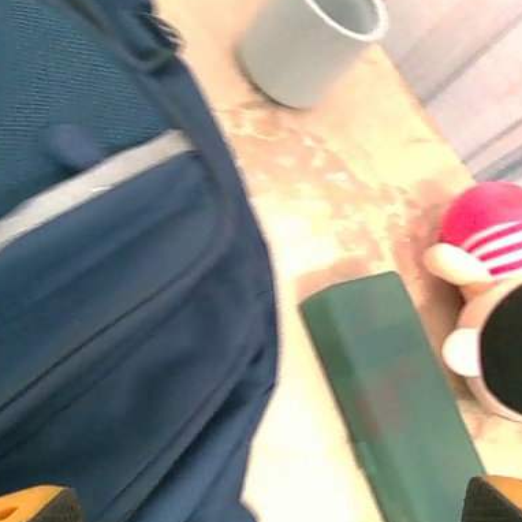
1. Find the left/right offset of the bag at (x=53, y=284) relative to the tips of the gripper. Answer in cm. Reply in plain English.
Laterally, the bag at (x=53, y=284) lies away from the gripper tips by 6.2 cm left.
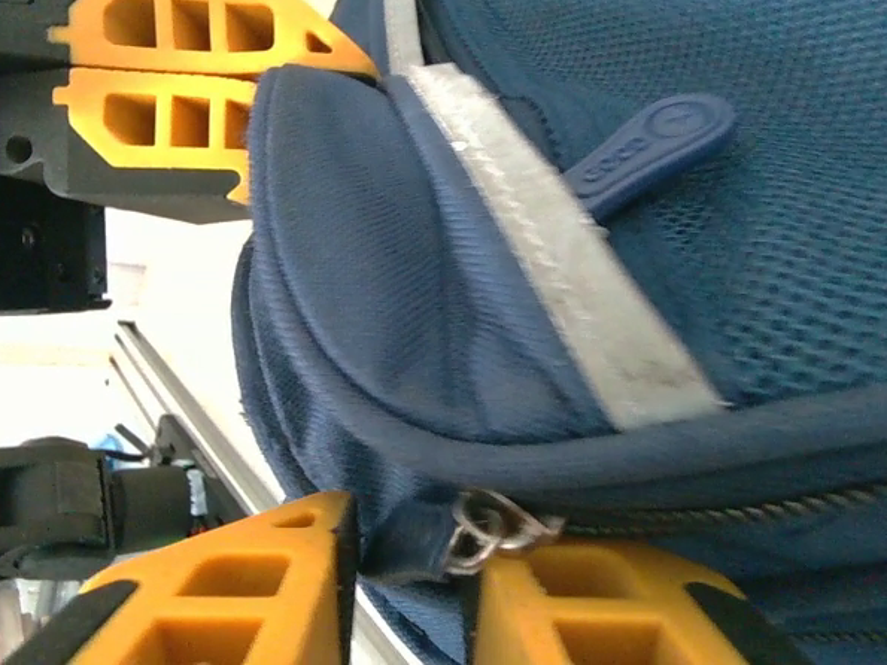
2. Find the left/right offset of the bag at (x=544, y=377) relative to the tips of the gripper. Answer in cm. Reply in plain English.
Laterally, the bag at (x=544, y=377) lies away from the gripper tips by 1.6 cm right.
